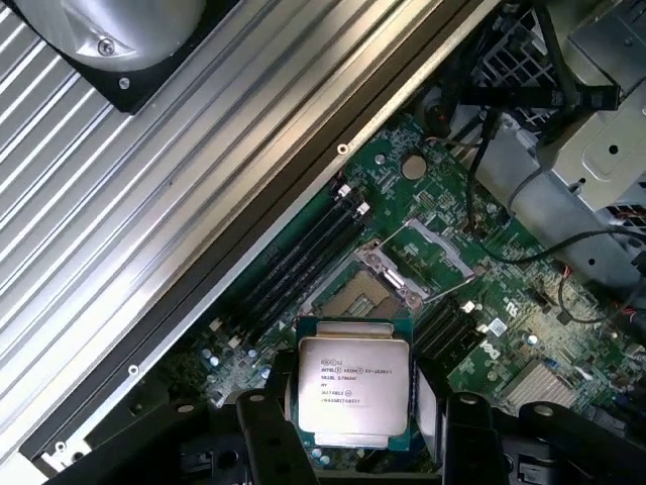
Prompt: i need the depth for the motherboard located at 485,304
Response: I'd estimate 13.1 inches.

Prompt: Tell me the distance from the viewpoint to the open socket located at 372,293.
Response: Approximately 12.9 inches.

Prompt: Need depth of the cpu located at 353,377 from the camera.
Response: Depth: 5.4 inches.

